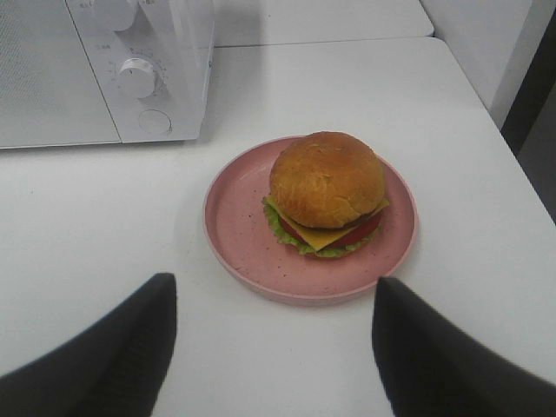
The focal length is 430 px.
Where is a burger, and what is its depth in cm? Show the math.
Location: (327, 192)
Endpoints: (311, 255), (343, 133)
Apparent span = √((343 − 311)² + (255 − 133)²) = 126 px
Actual span ≈ 11.0 cm
Depth = focal length × actual span / apparent span = 430 × 11.0 / 126 = 37.5 cm
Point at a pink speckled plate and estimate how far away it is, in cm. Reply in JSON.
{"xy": [244, 233], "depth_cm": 42.8}
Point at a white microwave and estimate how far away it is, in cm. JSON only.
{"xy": [79, 70], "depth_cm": 43.4}
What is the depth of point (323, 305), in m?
0.367
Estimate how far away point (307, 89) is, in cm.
58.9
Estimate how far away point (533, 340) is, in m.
0.348
